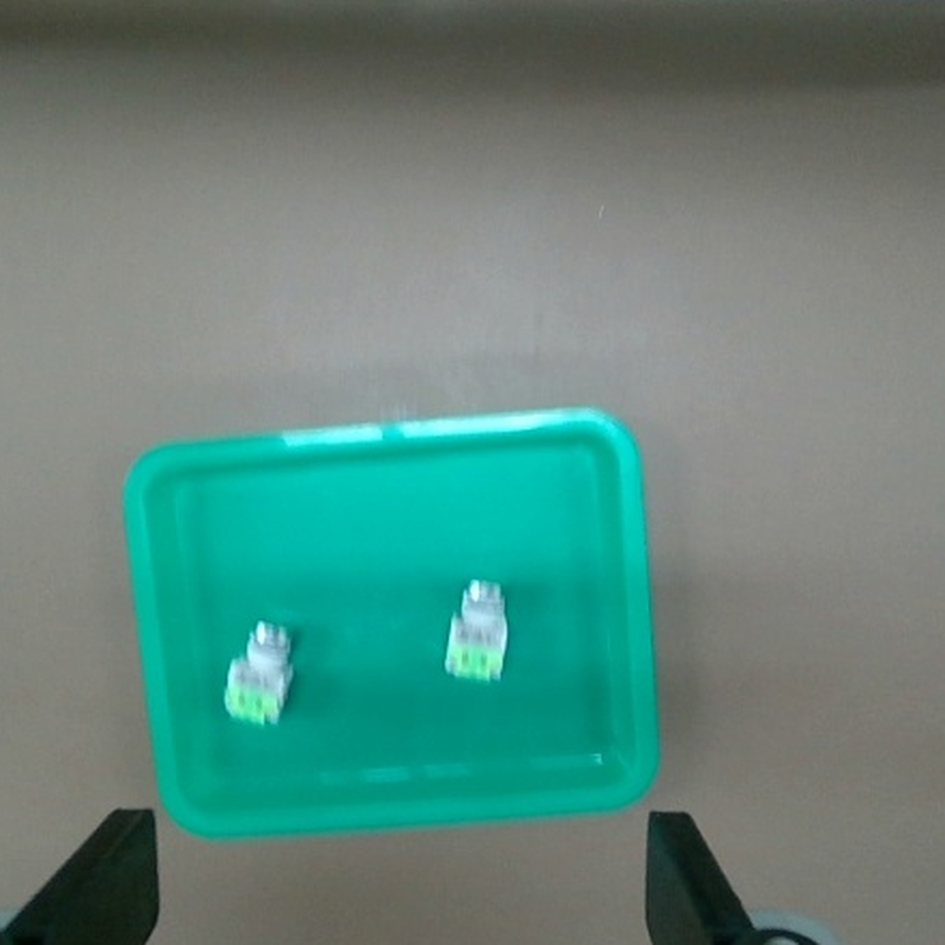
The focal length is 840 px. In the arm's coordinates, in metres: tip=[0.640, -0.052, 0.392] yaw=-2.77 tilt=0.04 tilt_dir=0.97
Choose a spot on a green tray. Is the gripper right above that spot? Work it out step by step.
Green tray: pixel (349, 538)
Going straight down, the gripper lands at: (462, 542)
Error right in the image: about -0.077 m
Error up in the image: about 0.004 m
Image right, in the arm's axes = (cos(yaw), sin(yaw)) = (cos(-2.77), sin(-2.77)) = (-0.932, -0.363)
Image up, in the arm's axes = (-sin(yaw), cos(yaw)) = (0.363, -0.932)
Move = error right * image right + error up * image up = -0.077 * (-0.932, -0.363) + 0.004 * (0.363, -0.932) = (0.073, 0.024) m
Goal = tip + move = (0.640, -0.052) + (0.073, 0.024) = (0.713, -0.028) m
Length of the move = sqrt(0.073^2 + 0.024^2) = 0.077 m
Lined up (within 0.02 m)? 0.077 >= 0.02, so no
